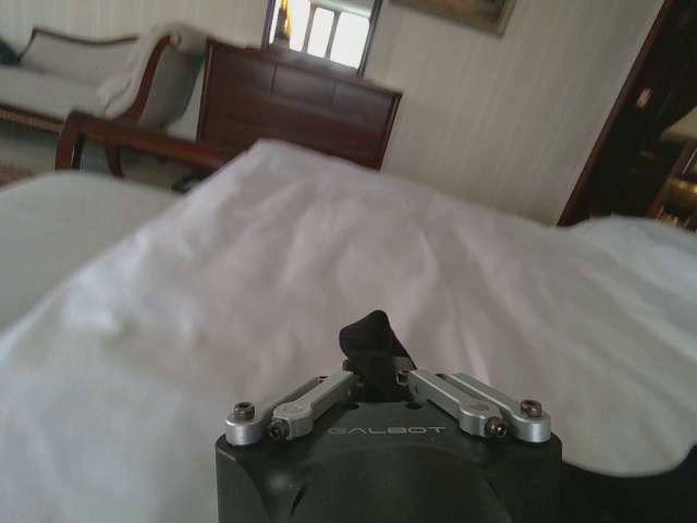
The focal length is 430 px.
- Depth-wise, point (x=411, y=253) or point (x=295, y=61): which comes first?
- Should be point (x=411, y=253).
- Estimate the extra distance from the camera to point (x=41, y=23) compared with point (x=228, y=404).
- Estimated 244.2 cm.
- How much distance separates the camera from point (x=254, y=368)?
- Point (x=254, y=368) sits about 34.0 cm away.
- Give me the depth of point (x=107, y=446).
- About 24.3 cm.
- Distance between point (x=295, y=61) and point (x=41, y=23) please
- Estimated: 171.2 cm.
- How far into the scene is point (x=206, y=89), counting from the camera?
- The camera is 251.5 cm from point (x=206, y=89).
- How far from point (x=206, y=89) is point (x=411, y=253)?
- ~231.2 cm
